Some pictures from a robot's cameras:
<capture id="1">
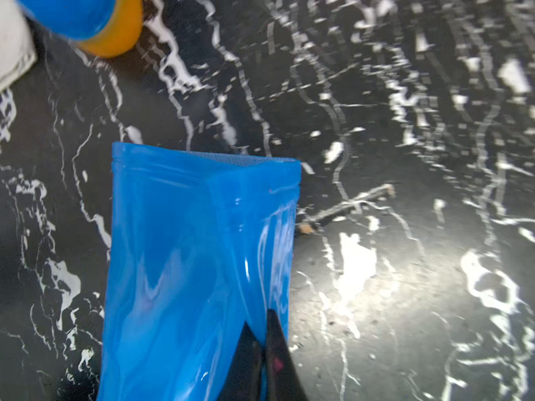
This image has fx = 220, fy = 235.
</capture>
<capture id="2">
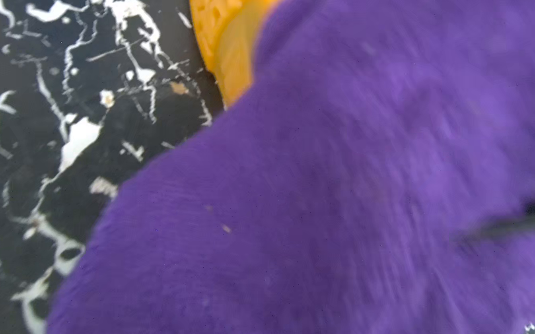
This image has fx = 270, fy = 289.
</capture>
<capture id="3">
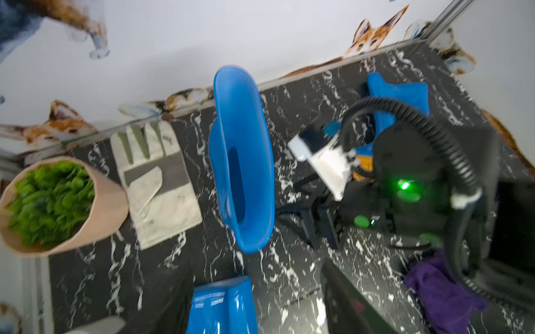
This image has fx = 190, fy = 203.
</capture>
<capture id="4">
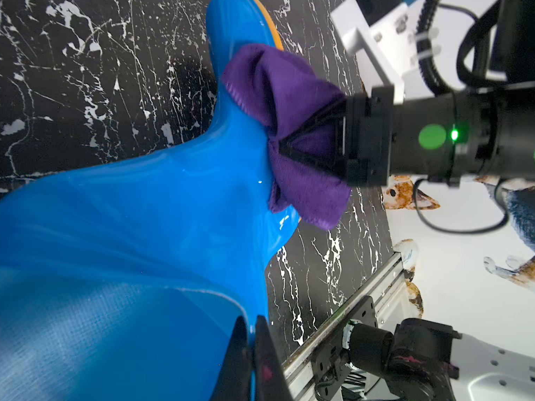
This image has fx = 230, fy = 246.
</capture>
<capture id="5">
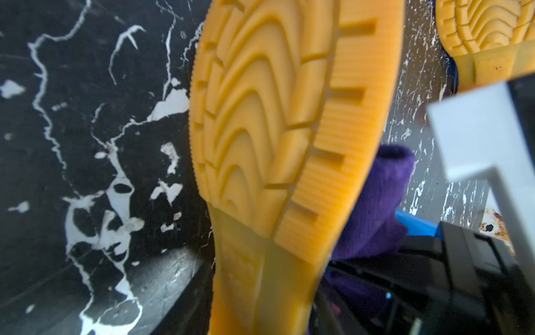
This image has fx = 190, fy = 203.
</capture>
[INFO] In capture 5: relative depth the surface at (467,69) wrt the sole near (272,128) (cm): 19.9
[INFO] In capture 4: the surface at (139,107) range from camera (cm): 21.5
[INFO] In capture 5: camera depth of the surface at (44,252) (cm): 7.8
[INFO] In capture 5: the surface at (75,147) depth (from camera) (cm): 7.9
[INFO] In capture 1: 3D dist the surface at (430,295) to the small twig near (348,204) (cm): 7.7
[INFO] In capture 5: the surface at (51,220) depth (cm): 7.8
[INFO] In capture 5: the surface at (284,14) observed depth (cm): 6.0
